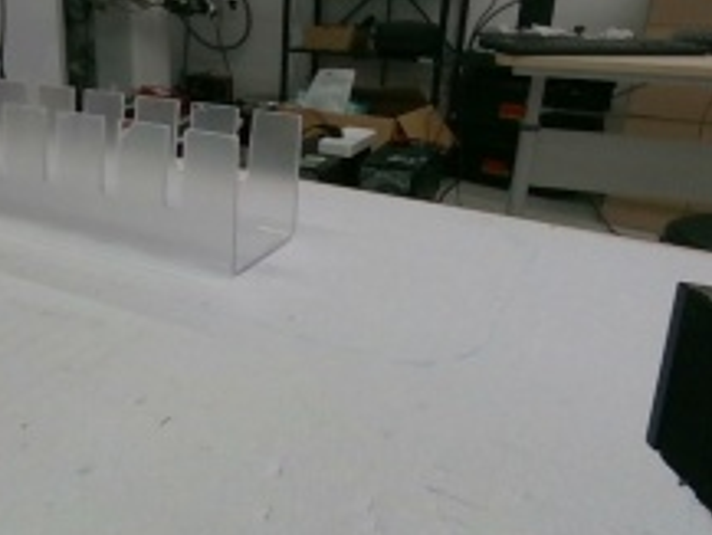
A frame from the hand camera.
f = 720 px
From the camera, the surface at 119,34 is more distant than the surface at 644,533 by 2723 mm.
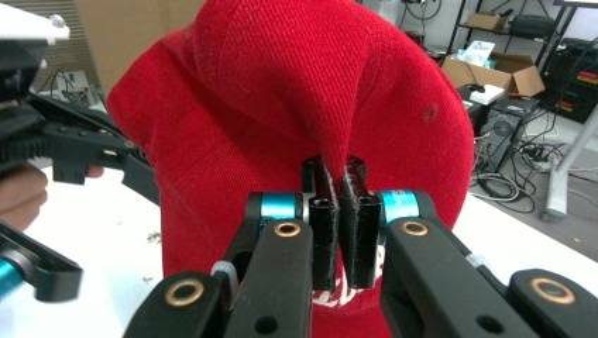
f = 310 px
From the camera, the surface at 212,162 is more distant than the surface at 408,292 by 69 mm.
